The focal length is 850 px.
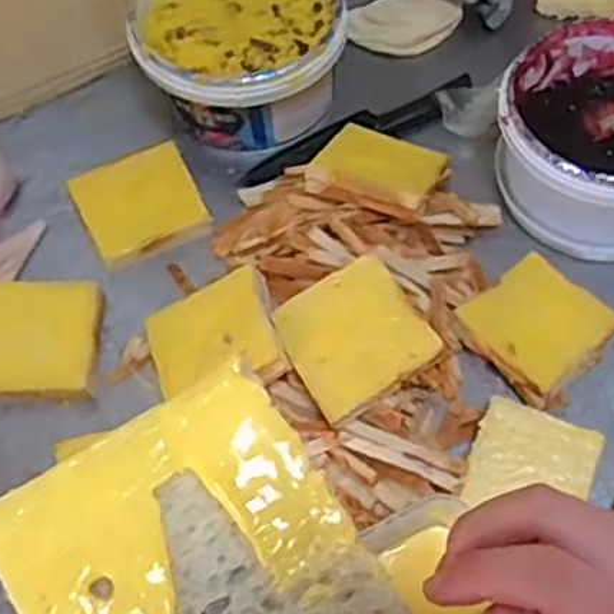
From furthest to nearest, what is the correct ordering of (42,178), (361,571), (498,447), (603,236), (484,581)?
(42,178) → (603,236) → (498,447) → (361,571) → (484,581)

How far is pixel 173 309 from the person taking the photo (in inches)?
29.49

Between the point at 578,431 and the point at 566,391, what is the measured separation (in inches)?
1.75

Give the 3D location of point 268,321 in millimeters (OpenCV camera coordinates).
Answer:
(-30, 14, 722)

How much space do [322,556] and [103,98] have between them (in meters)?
0.801

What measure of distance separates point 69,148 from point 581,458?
2.113ft

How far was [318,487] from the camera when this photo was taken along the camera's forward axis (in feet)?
0.933

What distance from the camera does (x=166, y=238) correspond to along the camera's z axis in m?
0.827

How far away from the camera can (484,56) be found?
3.182 ft

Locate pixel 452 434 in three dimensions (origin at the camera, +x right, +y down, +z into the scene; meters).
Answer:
(0.127, 0.111, 0.721)

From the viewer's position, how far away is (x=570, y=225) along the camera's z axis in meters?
0.811

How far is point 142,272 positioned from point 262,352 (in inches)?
7.60

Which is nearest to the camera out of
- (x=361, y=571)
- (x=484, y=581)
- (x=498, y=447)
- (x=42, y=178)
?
(x=484, y=581)

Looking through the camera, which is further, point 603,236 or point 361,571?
point 603,236

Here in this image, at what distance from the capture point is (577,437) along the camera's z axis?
2.233 ft

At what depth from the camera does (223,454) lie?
0.942ft

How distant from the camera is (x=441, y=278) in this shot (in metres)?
0.775

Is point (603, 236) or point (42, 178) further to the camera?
point (42, 178)

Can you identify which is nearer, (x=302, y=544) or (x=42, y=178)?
(x=302, y=544)

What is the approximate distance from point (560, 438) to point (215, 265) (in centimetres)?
35.7

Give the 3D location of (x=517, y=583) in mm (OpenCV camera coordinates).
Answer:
(63, 83, 244)

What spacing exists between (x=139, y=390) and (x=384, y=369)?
0.737 ft

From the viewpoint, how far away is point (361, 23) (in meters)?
0.964
